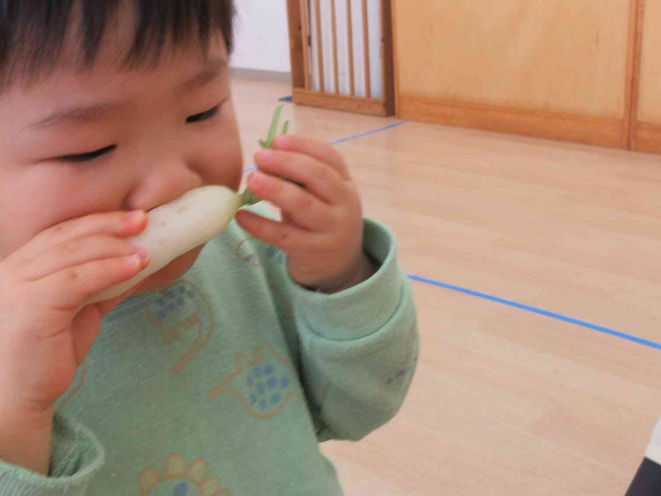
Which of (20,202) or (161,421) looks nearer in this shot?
(20,202)

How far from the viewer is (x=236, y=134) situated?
21.6 inches

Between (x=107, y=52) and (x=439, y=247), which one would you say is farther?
(x=439, y=247)

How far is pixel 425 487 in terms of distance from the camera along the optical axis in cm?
132

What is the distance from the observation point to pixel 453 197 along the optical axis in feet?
8.27

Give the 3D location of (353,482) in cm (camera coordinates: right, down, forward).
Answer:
(4, 39, 134)

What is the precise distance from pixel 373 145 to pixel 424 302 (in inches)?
54.5

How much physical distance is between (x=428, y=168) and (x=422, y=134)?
19.2 inches

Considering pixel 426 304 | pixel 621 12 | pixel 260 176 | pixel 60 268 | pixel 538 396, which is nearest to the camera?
pixel 60 268

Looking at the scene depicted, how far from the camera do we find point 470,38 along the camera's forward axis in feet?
10.5

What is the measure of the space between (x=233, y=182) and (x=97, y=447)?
0.65 feet

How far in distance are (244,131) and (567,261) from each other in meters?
1.81

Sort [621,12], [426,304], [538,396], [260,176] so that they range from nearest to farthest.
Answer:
[260,176] → [538,396] → [426,304] → [621,12]

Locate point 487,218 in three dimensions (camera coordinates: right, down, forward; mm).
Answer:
(450, -84, 2331)

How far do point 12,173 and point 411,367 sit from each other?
348mm

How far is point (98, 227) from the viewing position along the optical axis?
1.55 feet

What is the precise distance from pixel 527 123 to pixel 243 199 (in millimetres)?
2722

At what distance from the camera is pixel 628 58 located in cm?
278

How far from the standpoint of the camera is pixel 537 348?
1.66 m

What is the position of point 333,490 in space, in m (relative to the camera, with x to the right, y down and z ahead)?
(0.00, 0.20, 0.68)

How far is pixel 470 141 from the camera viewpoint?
3.11 metres

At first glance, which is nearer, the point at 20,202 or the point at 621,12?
the point at 20,202

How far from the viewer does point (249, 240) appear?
0.69 meters
